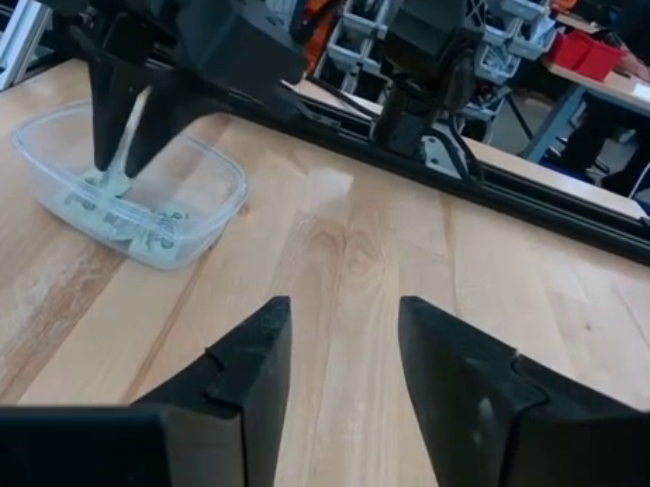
> How much left-right adjustment before the fingers are lined up with the pale sachet at (116, 175)? Tell me briefly.
13.1 centimetres to the left, approximately.
> Distance the end effector must still advance to draw level with the pale sachet at (116, 175)? Tell me briefly.
Still 19.5 centimetres.
